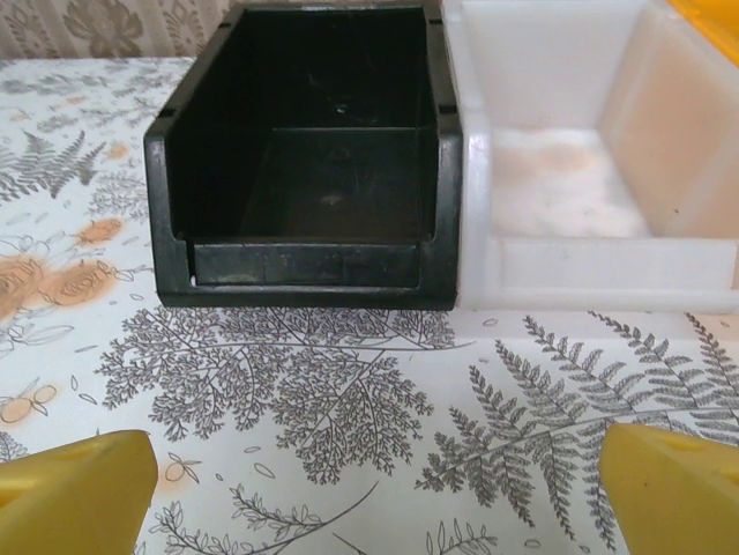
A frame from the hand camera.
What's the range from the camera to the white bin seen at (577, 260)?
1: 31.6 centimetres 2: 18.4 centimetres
2: 18.4 centimetres
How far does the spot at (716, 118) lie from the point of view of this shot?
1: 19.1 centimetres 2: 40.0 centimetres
1: 19.1 centimetres
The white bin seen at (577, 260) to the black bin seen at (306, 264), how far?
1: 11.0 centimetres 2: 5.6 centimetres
1: 11.0 centimetres
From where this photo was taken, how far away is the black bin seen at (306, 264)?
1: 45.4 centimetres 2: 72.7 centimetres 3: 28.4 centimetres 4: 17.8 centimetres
4: 17.8 centimetres
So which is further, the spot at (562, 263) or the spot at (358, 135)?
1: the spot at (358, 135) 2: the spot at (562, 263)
1: the spot at (358, 135)
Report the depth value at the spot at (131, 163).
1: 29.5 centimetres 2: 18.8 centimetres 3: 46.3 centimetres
1: 29.5 centimetres
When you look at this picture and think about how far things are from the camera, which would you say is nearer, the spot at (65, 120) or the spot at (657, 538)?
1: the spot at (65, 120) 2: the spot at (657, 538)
2: the spot at (657, 538)
